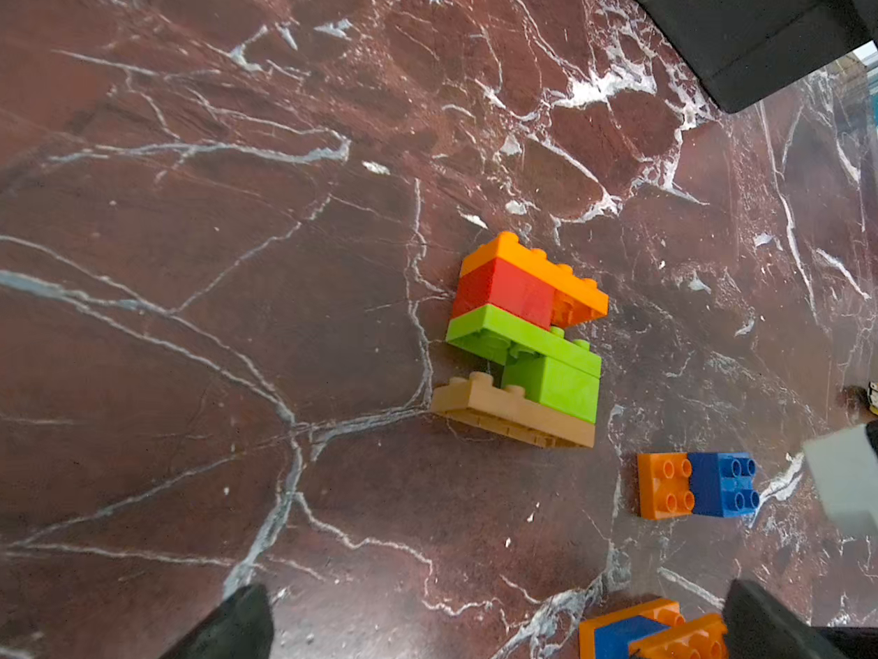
1. Tapping the small blue lego brick seen at (723, 470) on its left edge sends it which way, toward the centre or away from the centre of the image?
away from the centre
2. Which image half, right or left, should the arm drop a lid in so it is on the other side from the orange brick seen at (662, 468)?
left
